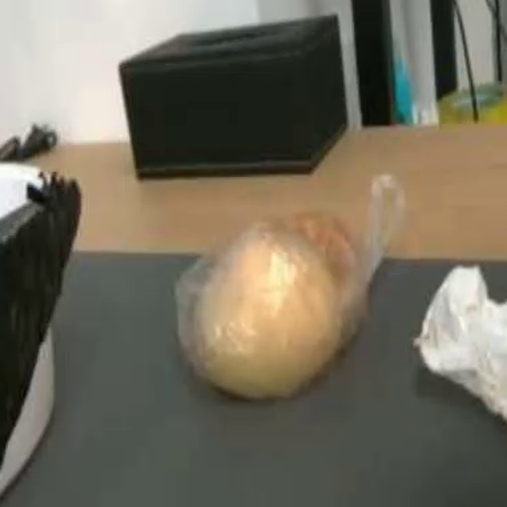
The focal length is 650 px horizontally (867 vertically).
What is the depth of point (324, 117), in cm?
64.6
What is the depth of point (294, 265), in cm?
34.5
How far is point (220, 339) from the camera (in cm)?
33.4
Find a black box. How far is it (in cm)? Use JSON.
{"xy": [241, 99], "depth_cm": 61.5}
